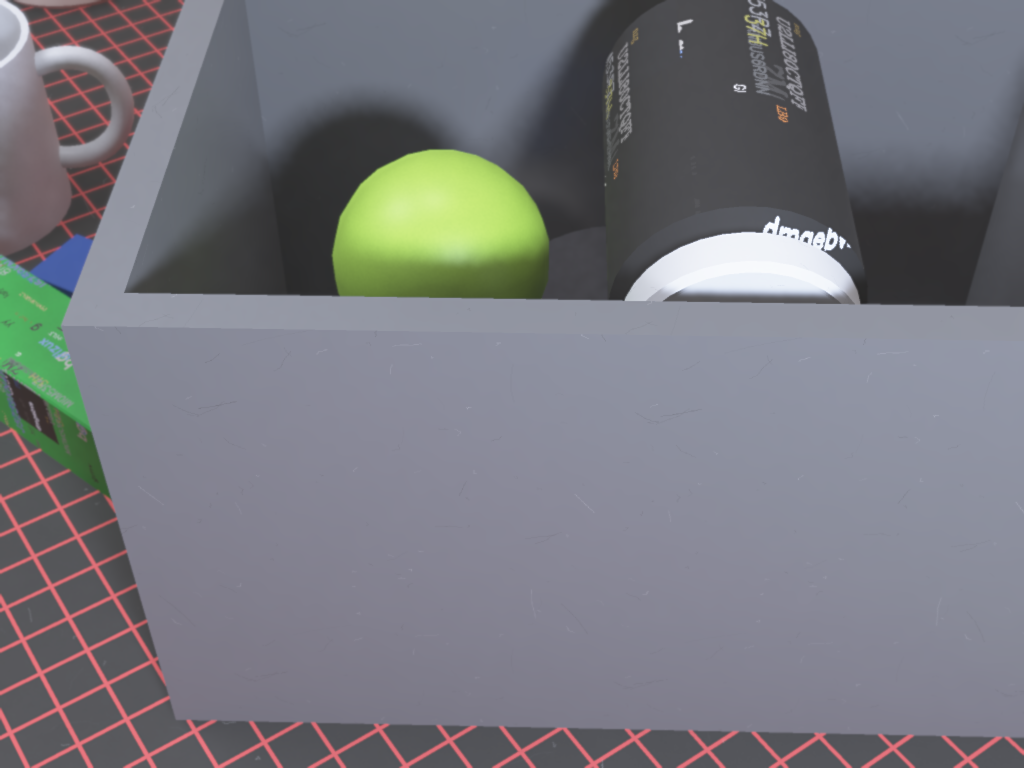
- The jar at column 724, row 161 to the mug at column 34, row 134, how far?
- 35.8cm.
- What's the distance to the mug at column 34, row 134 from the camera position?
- 62.0cm.
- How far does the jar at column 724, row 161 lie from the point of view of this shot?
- 38.2cm.
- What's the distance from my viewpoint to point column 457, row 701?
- 45.2cm.
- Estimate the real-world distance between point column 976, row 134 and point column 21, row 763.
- 39.3cm.
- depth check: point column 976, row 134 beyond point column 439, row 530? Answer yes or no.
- Yes.
